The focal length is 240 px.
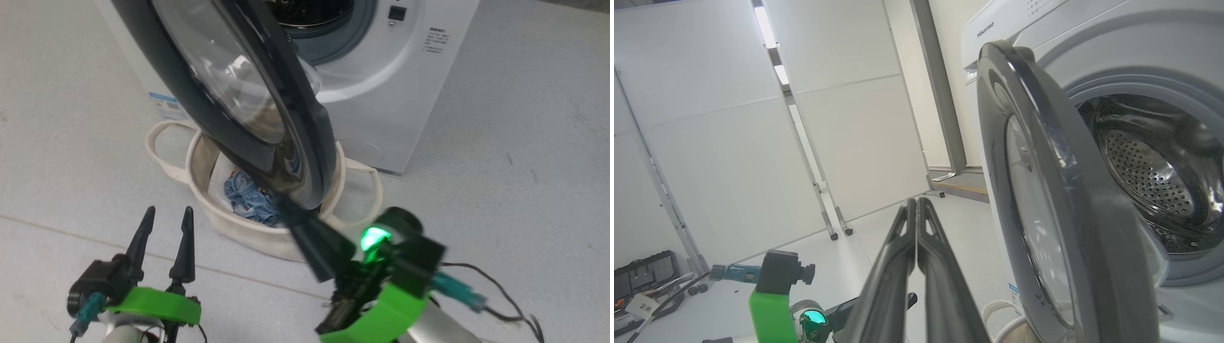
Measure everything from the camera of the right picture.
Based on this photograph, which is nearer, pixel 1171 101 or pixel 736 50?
pixel 1171 101

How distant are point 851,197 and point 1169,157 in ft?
6.26

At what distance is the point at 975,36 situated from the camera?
1.767ft

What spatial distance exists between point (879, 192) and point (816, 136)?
740 mm

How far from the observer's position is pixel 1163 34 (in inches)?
9.81

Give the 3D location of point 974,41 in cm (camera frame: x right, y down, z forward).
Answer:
(13.8, -30.4, 54.2)

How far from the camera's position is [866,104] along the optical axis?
6.630 ft

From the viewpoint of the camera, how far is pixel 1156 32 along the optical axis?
254 millimetres

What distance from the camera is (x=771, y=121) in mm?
1676

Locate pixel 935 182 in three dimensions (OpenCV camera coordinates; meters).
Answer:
(0.200, 0.112, 2.304)

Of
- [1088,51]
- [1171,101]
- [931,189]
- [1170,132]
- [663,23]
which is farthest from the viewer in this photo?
[931,189]

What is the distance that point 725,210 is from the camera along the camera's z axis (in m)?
1.63

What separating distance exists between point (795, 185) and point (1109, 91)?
189.1cm

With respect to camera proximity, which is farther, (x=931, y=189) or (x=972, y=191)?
(x=931, y=189)

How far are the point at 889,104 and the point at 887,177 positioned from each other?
668mm

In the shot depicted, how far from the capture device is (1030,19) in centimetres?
39.8

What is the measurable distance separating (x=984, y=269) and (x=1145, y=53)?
3.149 ft

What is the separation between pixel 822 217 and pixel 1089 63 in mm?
1892

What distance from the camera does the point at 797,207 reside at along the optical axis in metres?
1.80

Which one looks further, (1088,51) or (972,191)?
(972,191)

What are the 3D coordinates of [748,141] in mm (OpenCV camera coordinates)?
(-1175, -211, 1643)

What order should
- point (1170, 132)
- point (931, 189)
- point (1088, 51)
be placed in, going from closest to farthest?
point (1088, 51), point (1170, 132), point (931, 189)

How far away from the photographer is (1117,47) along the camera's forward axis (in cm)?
29.6
